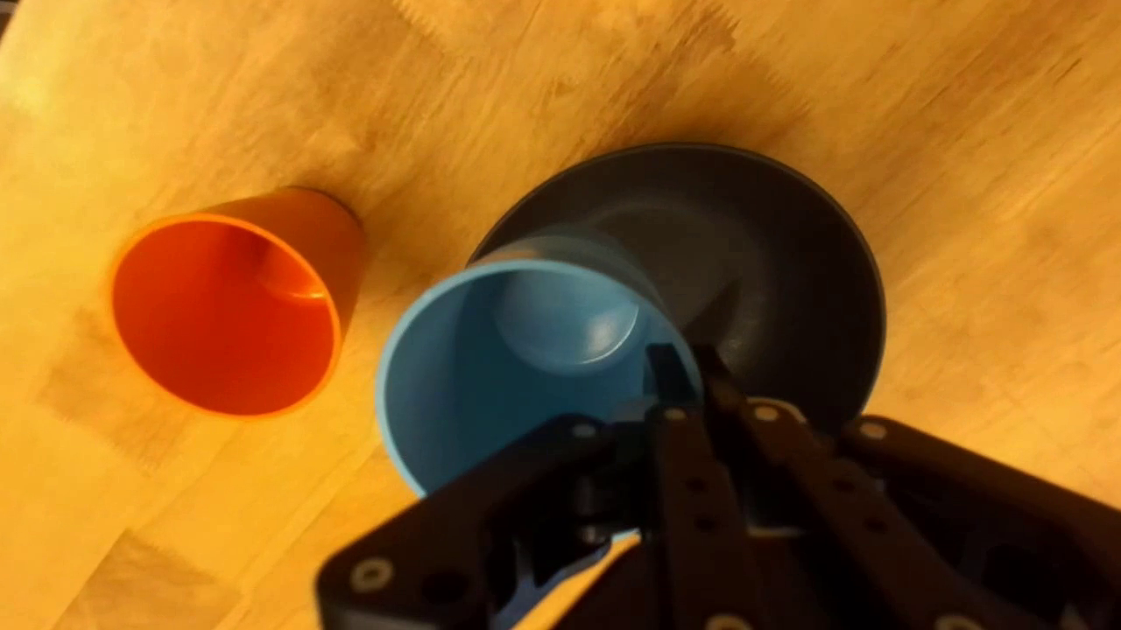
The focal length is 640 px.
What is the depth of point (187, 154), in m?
0.275
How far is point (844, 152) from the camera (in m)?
0.282
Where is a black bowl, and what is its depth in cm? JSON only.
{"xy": [745, 241], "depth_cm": 28.7}
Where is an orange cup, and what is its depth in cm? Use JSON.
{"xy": [239, 272], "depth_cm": 28.8}
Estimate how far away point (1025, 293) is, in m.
0.312
